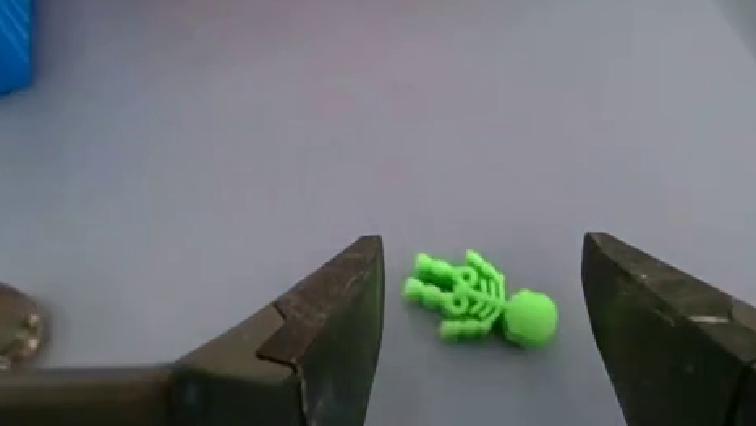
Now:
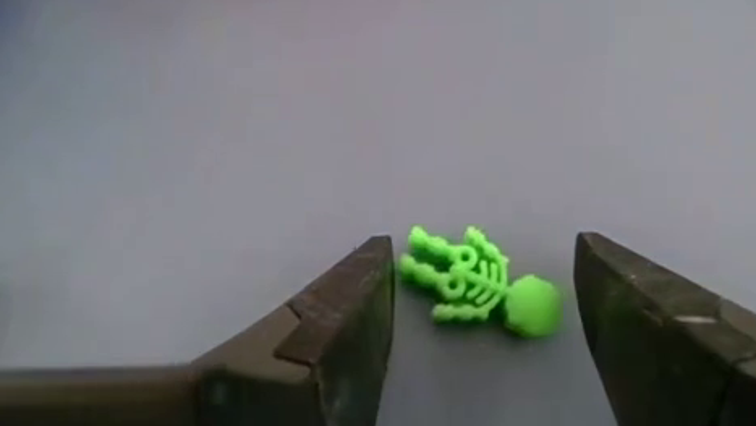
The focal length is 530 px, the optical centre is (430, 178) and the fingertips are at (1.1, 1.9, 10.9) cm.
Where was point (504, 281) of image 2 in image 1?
[502, 296]
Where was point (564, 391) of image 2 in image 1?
[563, 397]
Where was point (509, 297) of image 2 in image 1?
[508, 310]
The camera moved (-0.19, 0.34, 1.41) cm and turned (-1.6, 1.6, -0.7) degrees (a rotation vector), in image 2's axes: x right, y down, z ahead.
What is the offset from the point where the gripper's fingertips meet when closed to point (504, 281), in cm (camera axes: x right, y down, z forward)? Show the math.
Same point in image 1: (502, 296)
Lens distortion: small, but the point shifts too little to triangulate reliably
Estimated depth ~ 10.9 cm
Right of the camera = (x - centre x) * depth / focal length = (504 - 430) * 10.9 / 530 = 1.5 cm
Down from the camera = (y - centre y) * depth / focal length = (281 - 178) * 10.9 / 530 = 2.1 cm
From the fingertips = (right, down, depth) - fingertips = (1.5, 2.1, 10.9) - (1.1, 1.9, 10.9) = (0.4, 0.2, 0.0) cm
Between the fingers? yes
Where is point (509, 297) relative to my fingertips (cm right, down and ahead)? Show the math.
Same point in image 1: (508, 310)
Lens distortion: small
Without the rotation = (508, 310) rotated by (1.6, -1.6, 0.7) degrees = (491, 295)
Disparity in x = 491 - 509 = -18 px
Pixels from centre = 491 - 430 = 61 px
Depth = (focal length * move right - pixels from centre * move ahead) / disparity = (530 * (-0.19) - 61 * 1.41) / (-18) = (-100.7 - 86.01) / (-18) = -186.71 / (-18) = 10.4 cm
Right of the camera = (x - centre x) * depth / focal length = (509 - 430) * 10.4 / 530 = 1.6 cm
Down from the camera = (y - centre y) * depth / focal length = (297 - 178) * 10.4 / 530 = 2.3 cm
From the fingertips = (right, down, depth) - fingertips = (1.6, 2.3, 10.4) - (1.1, 1.9, 10.9) = (0.5, 0.4, -0.5) cm
Between the fingers? yes
